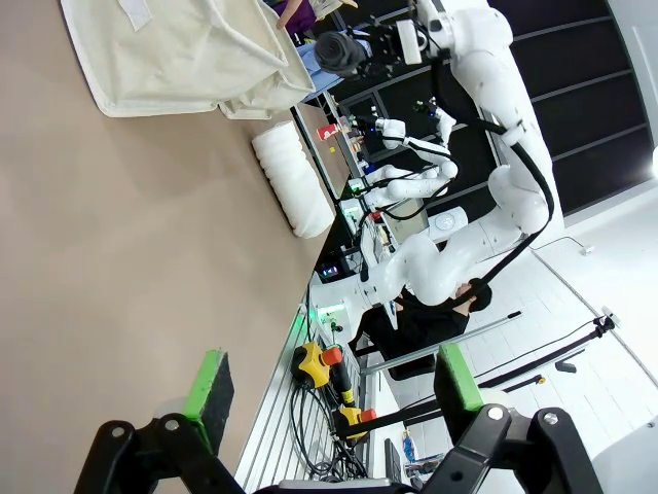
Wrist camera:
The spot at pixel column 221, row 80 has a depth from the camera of 0.378 metres.
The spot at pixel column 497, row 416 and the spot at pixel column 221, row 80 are 0.410 metres apart.
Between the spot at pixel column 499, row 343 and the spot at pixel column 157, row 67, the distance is 3.387 metres.
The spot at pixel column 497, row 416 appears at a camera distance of 0.093 metres.
